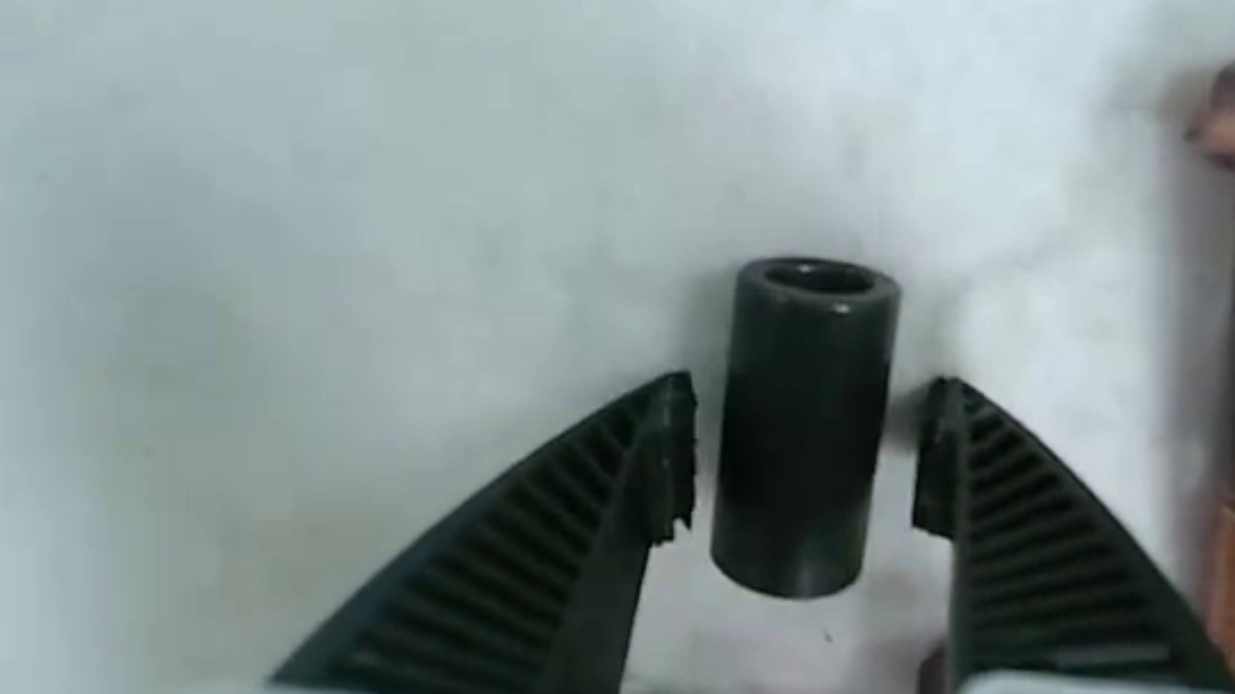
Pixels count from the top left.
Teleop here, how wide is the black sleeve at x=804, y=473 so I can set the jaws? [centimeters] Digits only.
2.0
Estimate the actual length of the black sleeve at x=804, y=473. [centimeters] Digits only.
4.3
